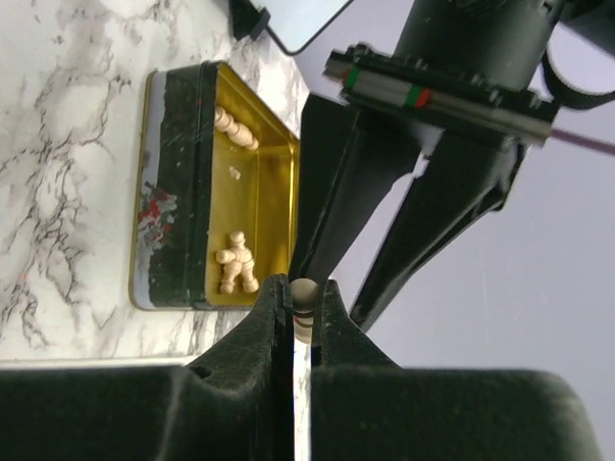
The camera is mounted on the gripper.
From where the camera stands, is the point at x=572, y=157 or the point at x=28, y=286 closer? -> It looks like the point at x=28, y=286 is nearer.
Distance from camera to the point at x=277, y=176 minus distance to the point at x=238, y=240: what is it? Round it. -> My estimate is 6 centimetres.
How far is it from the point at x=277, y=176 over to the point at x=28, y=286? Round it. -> Approximately 27 centimetres.
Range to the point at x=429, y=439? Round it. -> It's 3 centimetres away.
